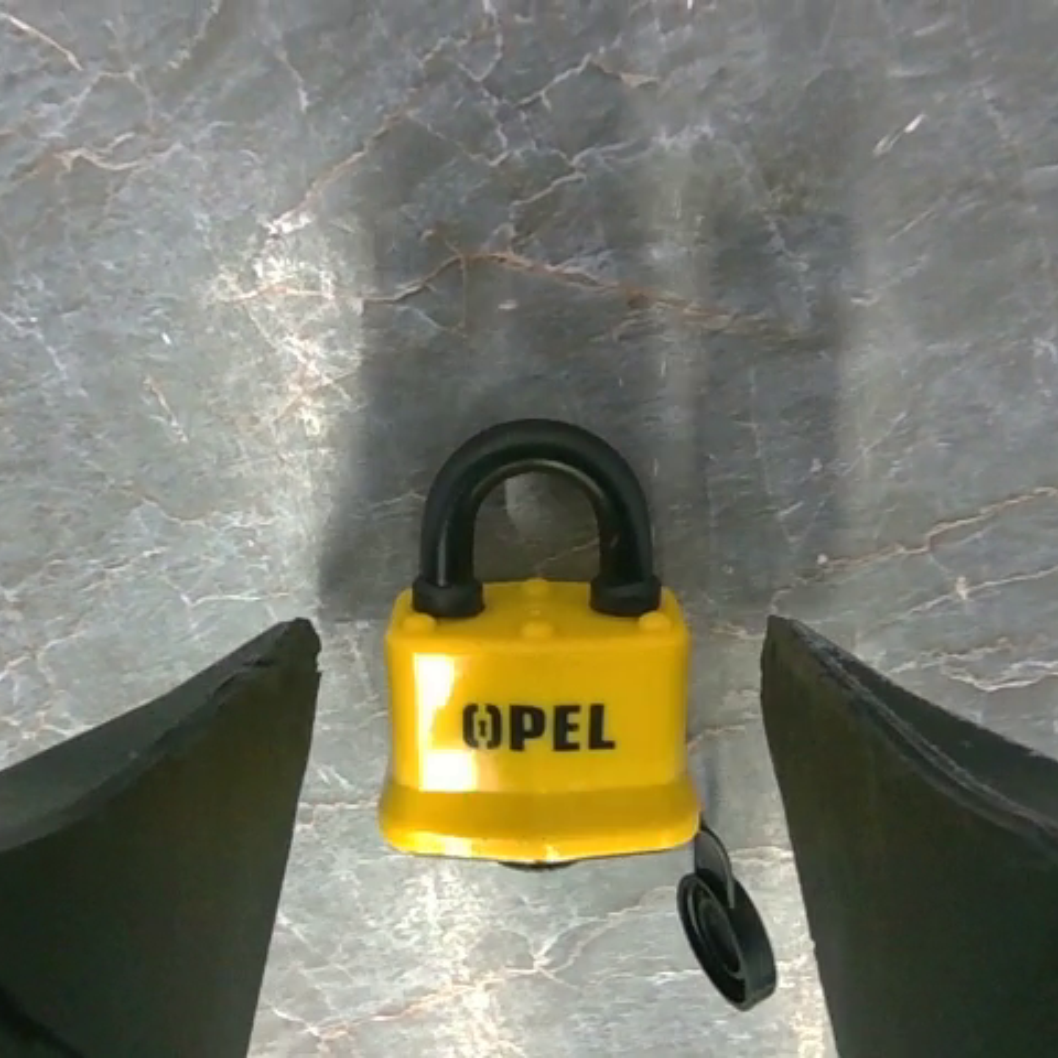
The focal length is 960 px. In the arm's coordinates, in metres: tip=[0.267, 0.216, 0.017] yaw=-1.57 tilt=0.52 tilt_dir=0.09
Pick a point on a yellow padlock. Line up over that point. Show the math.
Yellow padlock: at (541, 776)
Where the gripper would land: (538, 641)
Gap right in the picture: about 0.002 m
Gap up in the picture: about -0.012 m
Picture right, in the arm's axes = (cos(yaw), sin(yaw)) = (cos(-1.57), sin(-1.57)) = (0.001, -1.000)
Picture up, in the arm's axes = (-sin(yaw), cos(yaw)) = (1.000, 0.001)
Move = gap right * picture right + gap up * picture up = 0.002 * (0.001, -1.000) + (-0.012) * (1.000, 0.001) = (-0.012, -0.002) m
Target = tip + move = (0.267, 0.216) + (-0.012, -0.002) = (0.255, 0.214) m
Length of the move = sqrt((-0.012)^2 + (-0.002)^2) = 0.012 m
Lined up before moving (within 0.02 m)? 0.012 < 0.02, so yes
